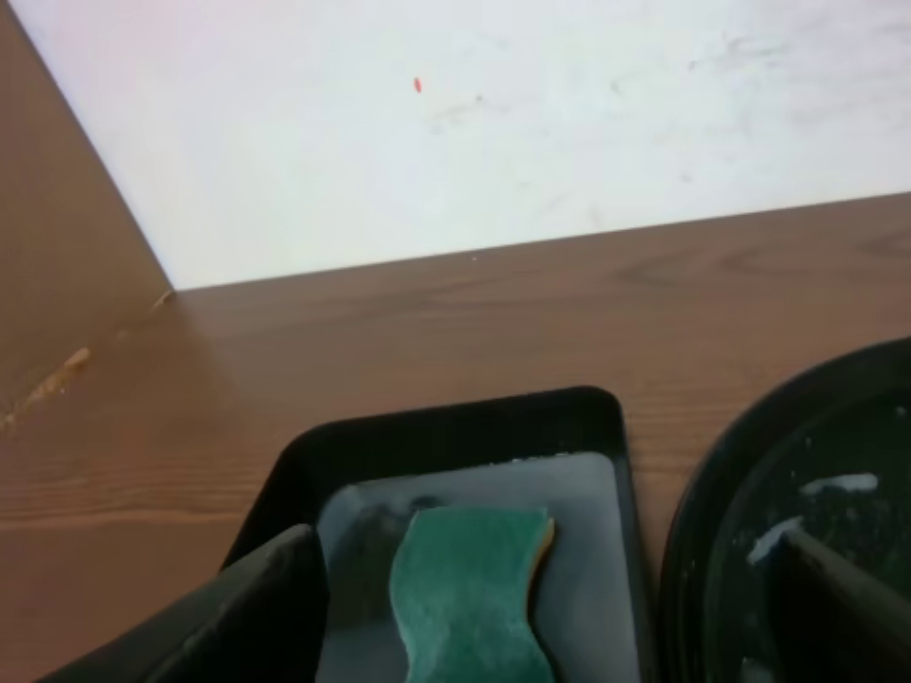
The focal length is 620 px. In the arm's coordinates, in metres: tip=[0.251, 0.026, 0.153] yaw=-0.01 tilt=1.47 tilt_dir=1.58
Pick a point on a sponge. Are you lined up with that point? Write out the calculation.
Sponge: at (471, 589)
Where the gripper would land, going straight down: below the image
Offset right in the image ≈ -0.054 m
Offset up in the image ≈ 0.096 m
Image right, in the arm's axes = (cos(yaw), sin(yaw)) = (cos(-0.01), sin(-0.01)) = (1.000, -0.010)
Image up, in the arm's axes = (-sin(yaw), cos(yaw)) = (0.010, 1.000)
Move = offset right * image right + offset up * image up = -0.054 * (1.000, -0.010) + 0.096 * (0.010, 1.000) = (-0.053, 0.097) m
Goal = tip + move = (0.251, 0.026) + (-0.053, 0.097) = (0.198, 0.123) m
Distance to move = sqrt((-0.053)^2 + 0.097^2) = 0.111 m
Lined up (within 0.02 m)? 0.111 >= 0.02, so no
